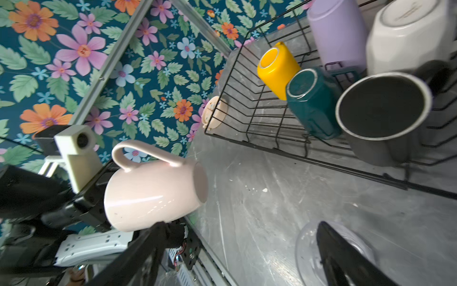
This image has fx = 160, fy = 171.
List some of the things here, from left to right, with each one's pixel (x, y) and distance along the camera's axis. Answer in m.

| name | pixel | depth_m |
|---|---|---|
| black wire dish rack | [255, 117] | 0.501 |
| yellow mug | [277, 66] | 0.330 |
| clear glass | [311, 271] | 0.263 |
| teal mug | [313, 94] | 0.224 |
| purple cup | [340, 32] | 0.249 |
| black mug | [380, 116] | 0.173 |

